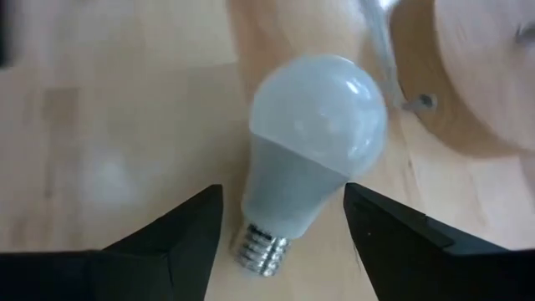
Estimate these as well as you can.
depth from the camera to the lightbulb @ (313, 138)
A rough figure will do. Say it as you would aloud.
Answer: Four inches.
